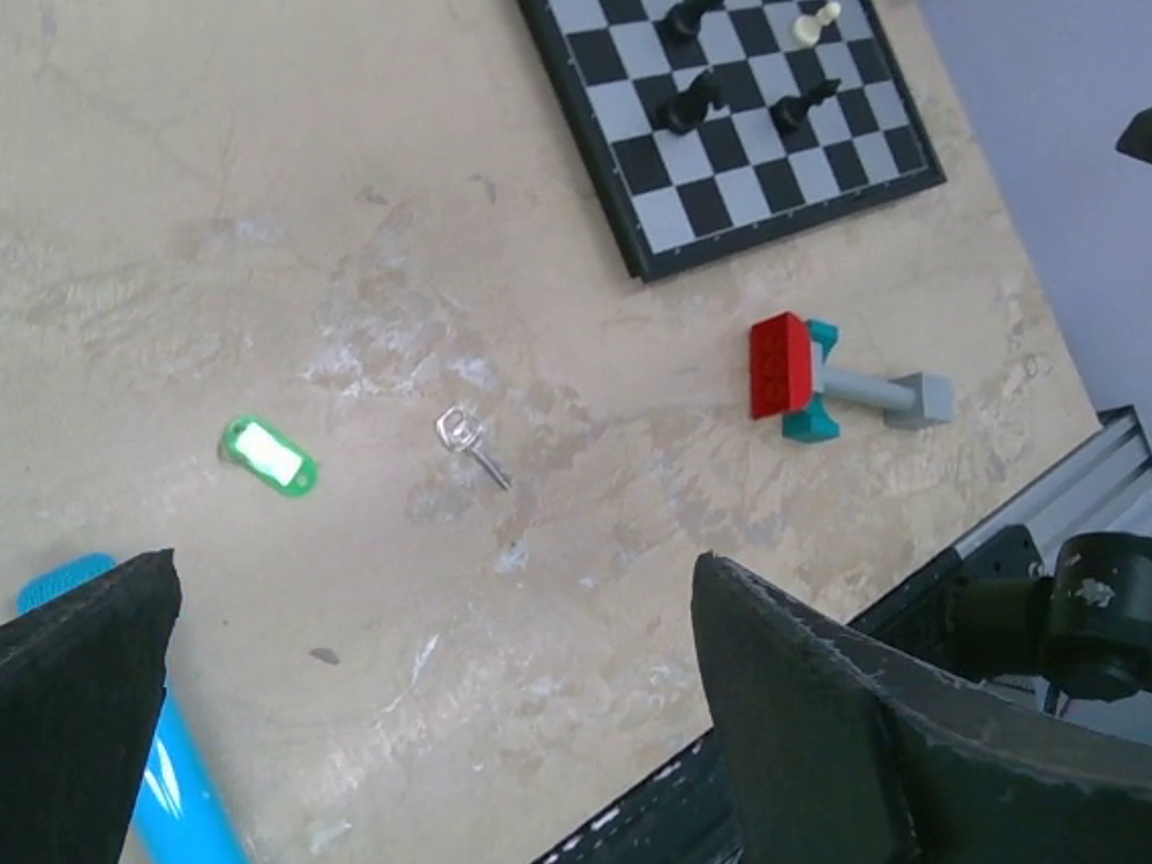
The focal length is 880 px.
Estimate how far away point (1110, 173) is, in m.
0.680
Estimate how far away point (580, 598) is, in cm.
47.6
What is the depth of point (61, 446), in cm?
37.8
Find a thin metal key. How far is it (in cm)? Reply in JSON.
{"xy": [458, 427], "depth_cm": 46.3}
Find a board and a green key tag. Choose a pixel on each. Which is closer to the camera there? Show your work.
Board: pixel (710, 190), depth ≈ 54.8 cm
Green key tag: pixel (254, 444), depth ≈ 41.1 cm
Depths: 41.1 < 54.8
Closer to the camera: green key tag
